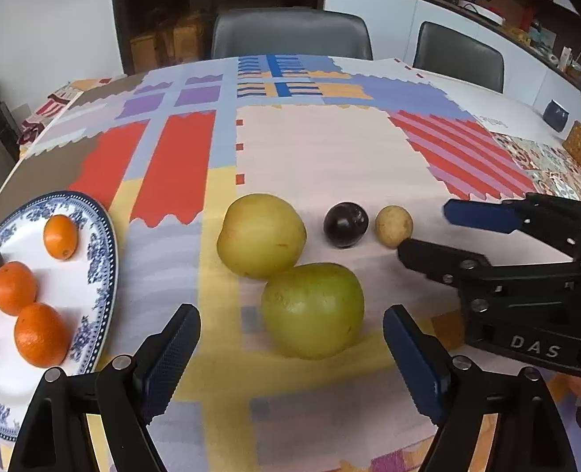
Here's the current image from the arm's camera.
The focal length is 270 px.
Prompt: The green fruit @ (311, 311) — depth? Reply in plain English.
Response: The camera is separated from the green fruit @ (311, 311) by 10.7 cm.

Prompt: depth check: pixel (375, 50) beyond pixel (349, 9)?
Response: Yep

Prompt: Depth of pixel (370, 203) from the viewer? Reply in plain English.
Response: Pixel (370, 203) has a depth from the camera of 20.7 cm.

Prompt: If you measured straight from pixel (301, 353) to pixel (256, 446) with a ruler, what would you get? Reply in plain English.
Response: Between pixel (301, 353) and pixel (256, 446), the distance is 5.6 cm.

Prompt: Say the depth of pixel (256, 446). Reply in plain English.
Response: Pixel (256, 446) has a depth from the camera of 10.3 cm.

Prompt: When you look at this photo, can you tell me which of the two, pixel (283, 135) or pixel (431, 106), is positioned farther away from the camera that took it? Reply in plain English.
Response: Depth comparison of pixel (283, 135) and pixel (431, 106): the farther is pixel (431, 106).

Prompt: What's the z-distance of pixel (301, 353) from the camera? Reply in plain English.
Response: The range from the camera to pixel (301, 353) is 11.2 cm.

